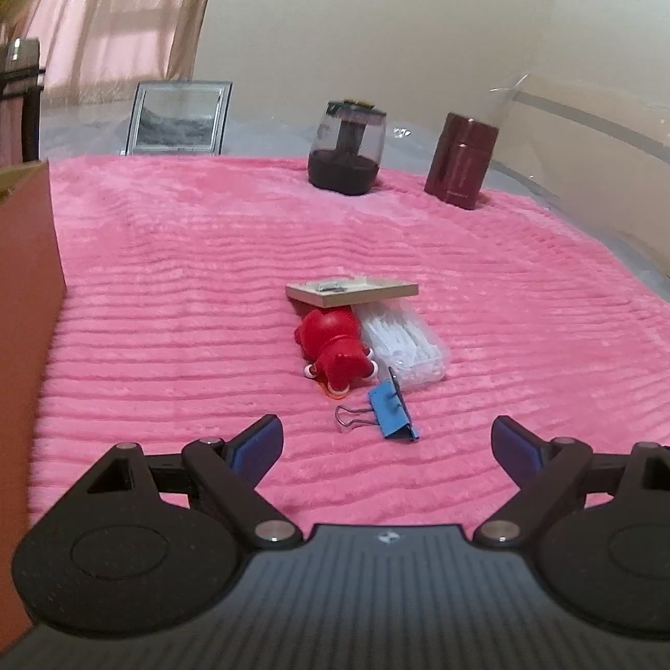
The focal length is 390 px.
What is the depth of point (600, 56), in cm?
101.3
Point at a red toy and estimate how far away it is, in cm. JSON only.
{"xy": [327, 336], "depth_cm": 27.2}
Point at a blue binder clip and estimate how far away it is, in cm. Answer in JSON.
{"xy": [387, 405], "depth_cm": 25.4}
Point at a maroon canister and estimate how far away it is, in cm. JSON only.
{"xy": [465, 147], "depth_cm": 67.9}
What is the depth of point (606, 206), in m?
1.03
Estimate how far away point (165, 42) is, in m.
1.28
